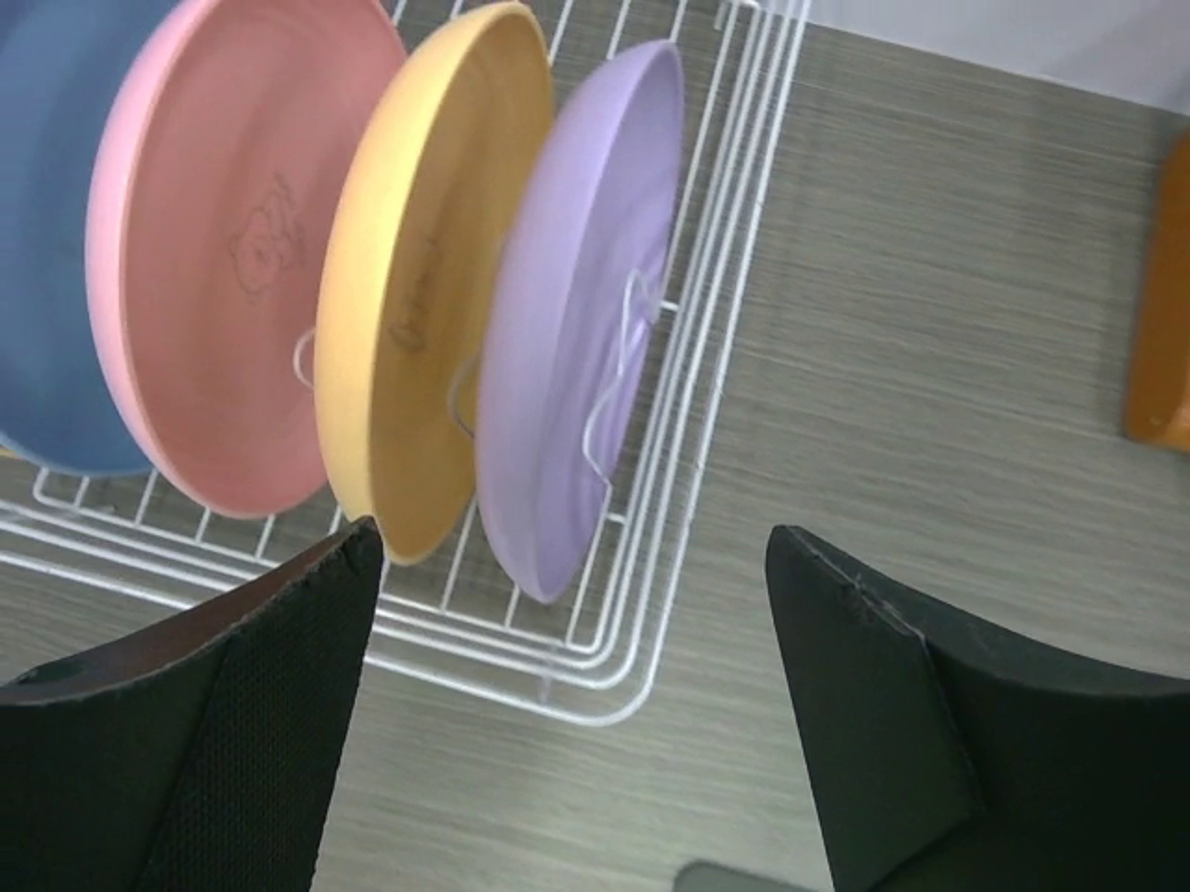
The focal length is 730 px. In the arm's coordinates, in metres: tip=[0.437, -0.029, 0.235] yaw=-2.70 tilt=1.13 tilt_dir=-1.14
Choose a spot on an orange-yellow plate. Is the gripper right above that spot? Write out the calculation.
Orange-yellow plate: pixel (374, 380)
Going straight down, the gripper lands at: (572, 584)
Offset right in the image: about -0.053 m
Offset up in the image: about 0.045 m
Image right, in the arm's axes = (cos(yaw), sin(yaw)) = (cos(-2.70), sin(-2.70)) = (-0.904, -0.427)
Image up, in the arm's axes = (-sin(yaw), cos(yaw)) = (0.427, -0.904)
Move = offset right * image right + offset up * image up = -0.053 * (-0.904, -0.427) + 0.045 * (0.427, -0.904) = (0.067, -0.018) m
Target = tip + move = (0.437, -0.029) + (0.067, -0.018) = (0.504, -0.047) m
Distance to move = sqrt(0.067^2 + (-0.018)^2) = 0.069 m
Lined up (within 0.02 m)? 0.069 >= 0.02, so no
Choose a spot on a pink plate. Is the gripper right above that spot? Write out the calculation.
Pink plate: pixel (246, 101)
Going straight down, the gripper lands at: (572, 584)
Offset right in the image: about -0.105 m
Offset up in the image: about 0.145 m
Image right, in the arm's axes = (cos(yaw), sin(yaw)) = (cos(-2.70), sin(-2.70)) = (-0.904, -0.427)
Image up, in the arm's axes = (-sin(yaw), cos(yaw)) = (0.427, -0.904)
Move = offset right * image right + offset up * image up = -0.105 * (-0.904, -0.427) + 0.145 * (0.427, -0.904) = (0.157, -0.086) m
Target = tip + move = (0.437, -0.029) + (0.157, -0.086) = (0.594, -0.115) m
Distance to move = sqrt(0.157^2 + (-0.086)^2) = 0.179 m
Lined up (within 0.02 m)? 0.179 >= 0.02, so no
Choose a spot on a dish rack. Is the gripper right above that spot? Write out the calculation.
Dish rack: pixel (577, 660)
Going straight down, the gripper lands at: (572, 584)
Offset right in the image: about 0.003 m
Offset up in the image: about -0.030 m
Image right, in the arm's axes = (cos(yaw), sin(yaw)) = (cos(-2.70), sin(-2.70)) = (-0.904, -0.427)
Image up, in the arm's axes = (-sin(yaw), cos(yaw)) = (0.427, -0.904)
Move = offset right * image right + offset up * image up = 0.003 * (-0.904, -0.427) + (-0.030) * (0.427, -0.904) = (-0.016, 0.026) m
Target = tip + move = (0.437, -0.029) + (-0.016, 0.026) = (0.421, -0.003) m
Distance to move = sqrt((-0.016)^2 + 0.026^2) = 0.031 m
Lined up (within 0.02 m)? 0.031 >= 0.02, so no
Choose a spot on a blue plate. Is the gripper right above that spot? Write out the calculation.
Blue plate: pixel (67, 51)
Going straight down, the gripper lands at: (572, 584)
Offset right in the image: about -0.154 m
Offset up in the image: about 0.151 m
Image right, in the arm's axes = (cos(yaw), sin(yaw)) = (cos(-2.70), sin(-2.70)) = (-0.904, -0.427)
Image up, in the arm's axes = (-sin(yaw), cos(yaw)) = (0.427, -0.904)
Move = offset right * image right + offset up * image up = -0.154 * (-0.904, -0.427) + 0.151 * (0.427, -0.904) = (0.204, -0.071) m
Target = tip + move = (0.437, -0.029) + (0.204, -0.071) = (0.641, -0.100) m
Distance to move = sqrt(0.204^2 + (-0.071)^2) = 0.216 m
Lined up (within 0.02 m)? 0.216 >= 0.02, so no
